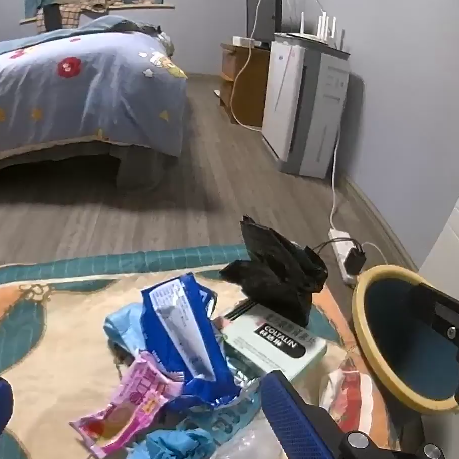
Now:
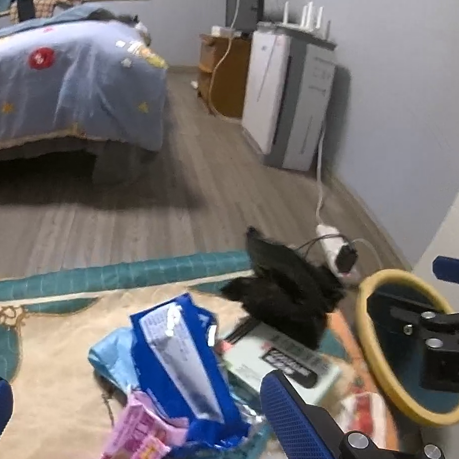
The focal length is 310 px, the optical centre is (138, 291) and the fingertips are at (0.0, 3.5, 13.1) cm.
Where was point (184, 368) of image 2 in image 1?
[184, 333]
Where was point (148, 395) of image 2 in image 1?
[153, 355]
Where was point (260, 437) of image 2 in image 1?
[251, 404]
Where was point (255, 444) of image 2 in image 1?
[247, 410]
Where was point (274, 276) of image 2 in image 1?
[267, 259]
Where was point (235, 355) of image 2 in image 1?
[232, 330]
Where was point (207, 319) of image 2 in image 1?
[206, 295]
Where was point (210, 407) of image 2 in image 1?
[206, 368]
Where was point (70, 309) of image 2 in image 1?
[90, 288]
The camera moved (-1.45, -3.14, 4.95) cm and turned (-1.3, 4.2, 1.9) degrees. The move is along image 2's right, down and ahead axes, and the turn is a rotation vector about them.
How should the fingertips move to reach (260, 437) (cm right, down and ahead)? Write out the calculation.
Match in image 1: (251, 404)
Lens distortion: too large to triangulate
Estimated depth ≈ 25.5 cm
Right of the camera ≈ 11.7 cm
Down from the camera ≈ 13.9 cm
Offset = (right, down, depth) − fingertips = (11.7, 13.9, 25.5) − (0.0, 3.5, 13.1) = (11.7, 10.4, 12.4) cm
Between the fingers? no
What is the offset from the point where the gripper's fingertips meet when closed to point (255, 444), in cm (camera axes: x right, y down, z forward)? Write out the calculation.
Match in image 1: (247, 410)
Lens distortion: too large to triangulate
Estimated depth ≈ 25.1 cm
Right of the camera ≈ 11.1 cm
Down from the camera ≈ 14.4 cm
Offset = (right, down, depth) − fingertips = (11.1, 14.4, 25.1) − (0.0, 3.5, 13.1) = (11.1, 10.9, 12.0) cm
Between the fingers? no
